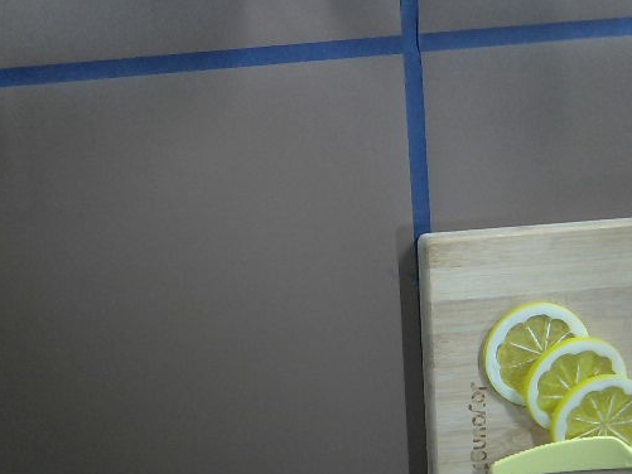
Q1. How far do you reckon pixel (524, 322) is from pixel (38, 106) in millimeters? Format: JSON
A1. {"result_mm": 293}

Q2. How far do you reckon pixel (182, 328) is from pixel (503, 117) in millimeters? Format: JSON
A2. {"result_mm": 219}

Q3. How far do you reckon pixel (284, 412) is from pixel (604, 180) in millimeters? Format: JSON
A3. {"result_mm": 228}

